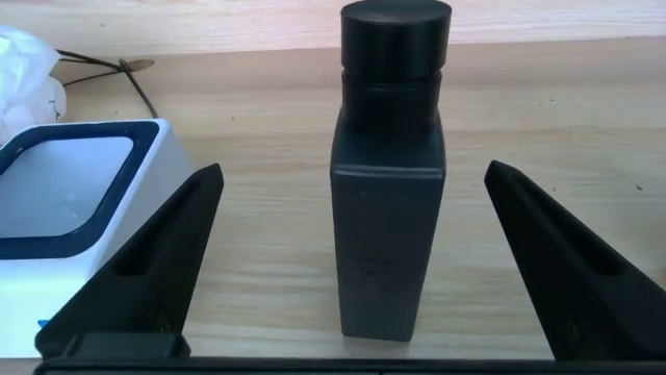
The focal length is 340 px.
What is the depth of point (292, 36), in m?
0.48
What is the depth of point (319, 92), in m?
0.38
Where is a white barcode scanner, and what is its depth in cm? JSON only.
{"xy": [72, 203], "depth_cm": 16.2}
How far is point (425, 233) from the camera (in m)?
0.11
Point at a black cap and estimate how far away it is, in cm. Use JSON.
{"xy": [394, 44], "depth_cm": 8.1}
